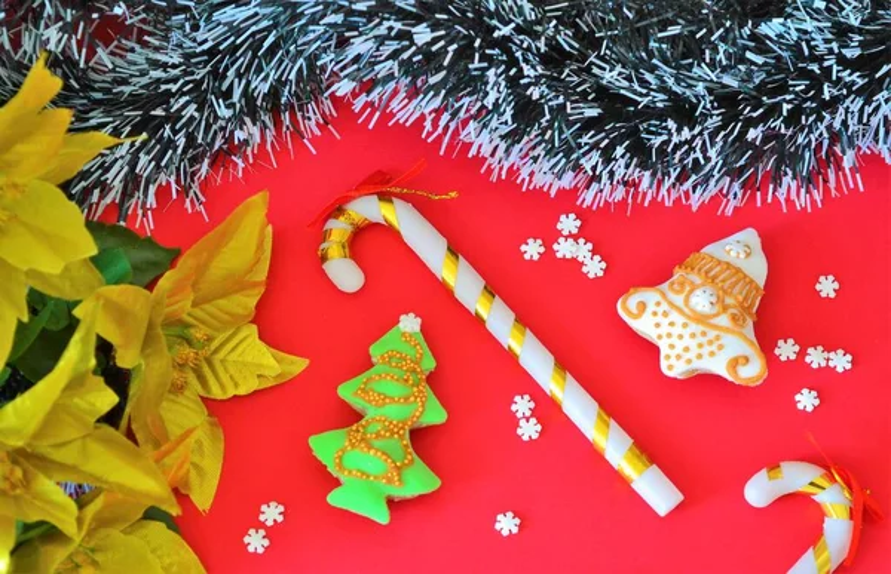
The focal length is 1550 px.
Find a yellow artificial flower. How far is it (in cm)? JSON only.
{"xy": [196, 347], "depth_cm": 53.5}
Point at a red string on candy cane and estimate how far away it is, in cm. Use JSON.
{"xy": [380, 189], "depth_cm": 56.2}
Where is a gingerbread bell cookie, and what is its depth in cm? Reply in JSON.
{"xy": [706, 312], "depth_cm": 54.5}
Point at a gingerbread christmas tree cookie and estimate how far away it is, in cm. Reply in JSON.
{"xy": [383, 427], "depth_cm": 54.3}
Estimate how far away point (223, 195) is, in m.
0.57
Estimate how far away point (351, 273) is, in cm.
56.3
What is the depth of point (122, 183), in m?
0.54
